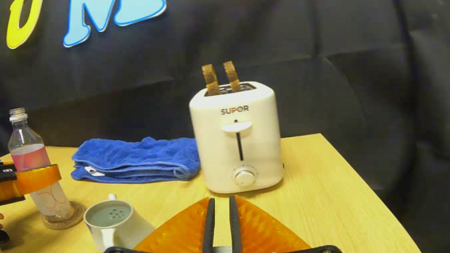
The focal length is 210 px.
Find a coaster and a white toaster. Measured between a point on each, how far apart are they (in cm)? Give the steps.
Coaster: at (66, 224), depth ≈ 21.0 cm
White toaster: at (234, 116), depth ≈ 26.3 cm
Difference across the image ≈ 31.4 cm
Depth difference = 26.3 - 21.0 = 5.3 cm
Total distance = sqrt(difference across the image^2 + depth difference^2) = sqrt(31.4^2 + 5.3^2) = 31.8 cm
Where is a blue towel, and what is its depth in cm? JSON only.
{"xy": [110, 160], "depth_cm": 41.9}
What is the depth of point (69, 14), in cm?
46.8
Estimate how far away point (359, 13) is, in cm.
37.2
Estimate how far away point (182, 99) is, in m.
0.508
